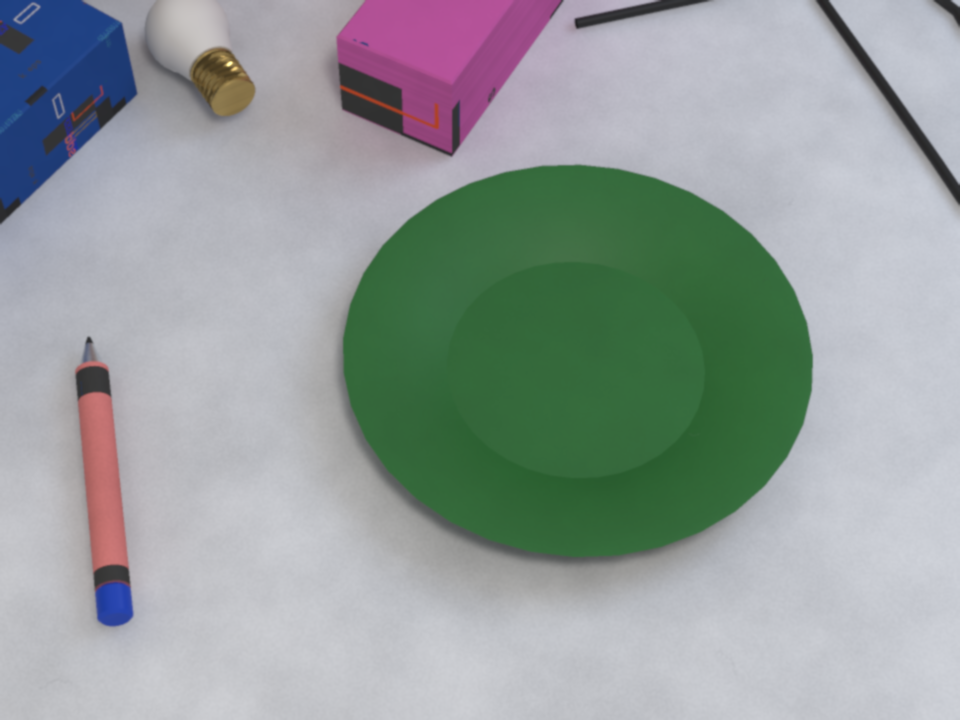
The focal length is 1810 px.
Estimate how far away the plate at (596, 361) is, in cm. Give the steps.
Real span ~ 14.3 cm
Opposite edges: (343, 361), (812, 361)
Span in pixels = 812 - 343 = 469 px
Distance = focal length * real span / span in pixels = 1810 * 14.3 / 469 = 55.2 cm
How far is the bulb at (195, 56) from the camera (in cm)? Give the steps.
Real span ~ 2.4 cm
Opposite edges: (167, 68), (230, 43)
Span in pixels = sqrt((230 - 167)**2 + (68 - 43)**2) = 68 px
Distance = focal length * real span / span in pixels = 1810 * 2.4 / 68 = 63.9 cm
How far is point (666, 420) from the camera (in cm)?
55.0
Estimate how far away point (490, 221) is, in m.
0.58
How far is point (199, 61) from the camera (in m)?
0.61
